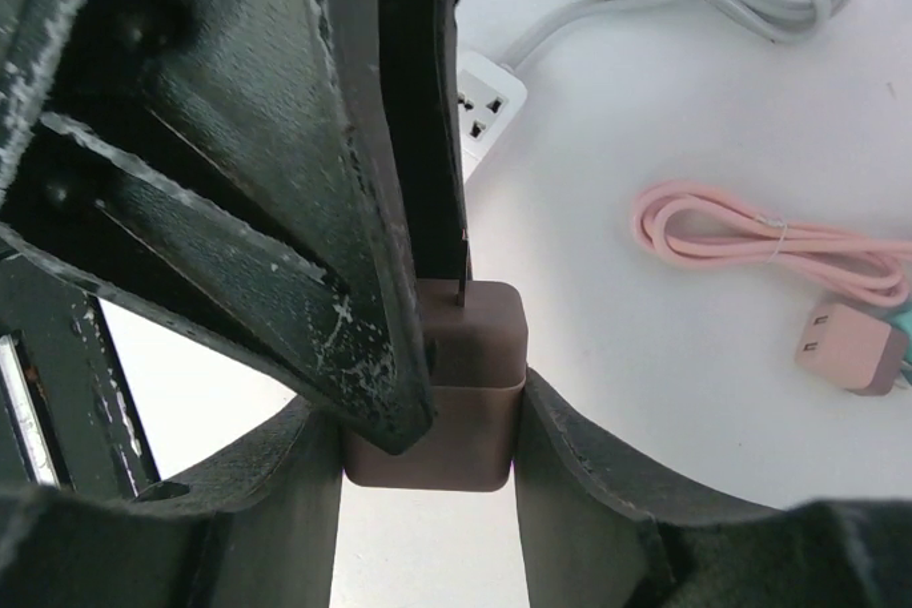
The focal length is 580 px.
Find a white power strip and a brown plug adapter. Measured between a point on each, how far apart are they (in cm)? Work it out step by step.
White power strip: pixel (489, 89), depth ≈ 33.5 cm
Brown plug adapter: pixel (458, 459), depth ≈ 12.8 cm
Gap in the image plane ≈ 16.5 cm
Depth gap = 33.5 - 12.8 = 20.7 cm
Straight-line distance = √(gap in the image plane² + depth gap²) = √(16.5² + 20.7²) = 26.5 cm
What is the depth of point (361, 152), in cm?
8.8
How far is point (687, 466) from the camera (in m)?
0.338
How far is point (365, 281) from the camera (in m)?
0.098
